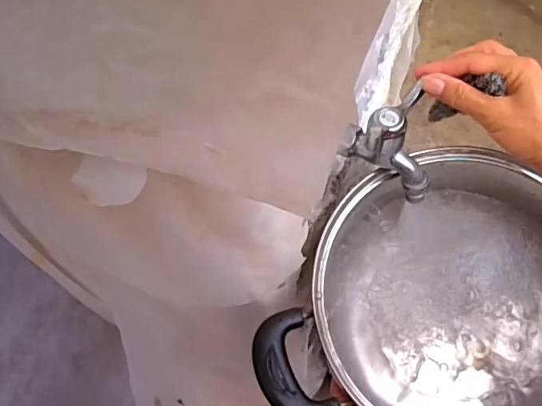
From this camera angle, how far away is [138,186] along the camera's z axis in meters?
0.16

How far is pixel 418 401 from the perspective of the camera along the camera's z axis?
1.269 feet

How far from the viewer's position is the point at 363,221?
443 mm

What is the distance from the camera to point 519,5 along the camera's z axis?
1982 millimetres

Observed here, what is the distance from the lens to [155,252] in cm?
30.4
